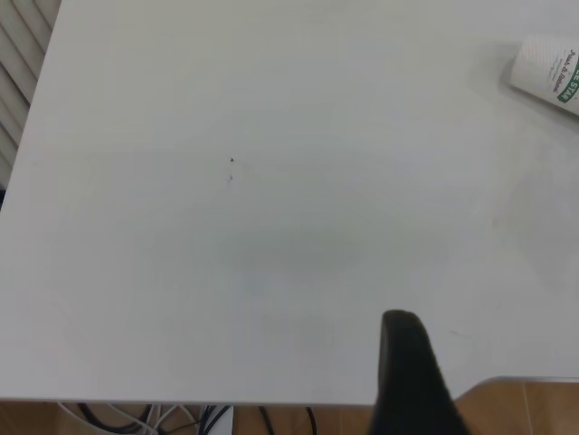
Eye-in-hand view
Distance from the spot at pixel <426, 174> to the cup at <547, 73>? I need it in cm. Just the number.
14.1
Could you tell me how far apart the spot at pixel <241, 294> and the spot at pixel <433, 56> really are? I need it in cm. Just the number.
33.9
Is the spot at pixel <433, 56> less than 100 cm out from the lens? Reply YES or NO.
YES
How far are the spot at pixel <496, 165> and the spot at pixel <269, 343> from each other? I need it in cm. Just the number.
28.3
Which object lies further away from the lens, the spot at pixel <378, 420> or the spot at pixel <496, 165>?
spot at pixel <496, 165>
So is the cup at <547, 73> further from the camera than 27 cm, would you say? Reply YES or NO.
YES
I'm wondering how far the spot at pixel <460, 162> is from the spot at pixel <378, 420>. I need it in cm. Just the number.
50.3
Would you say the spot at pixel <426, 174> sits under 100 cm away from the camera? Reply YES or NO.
YES
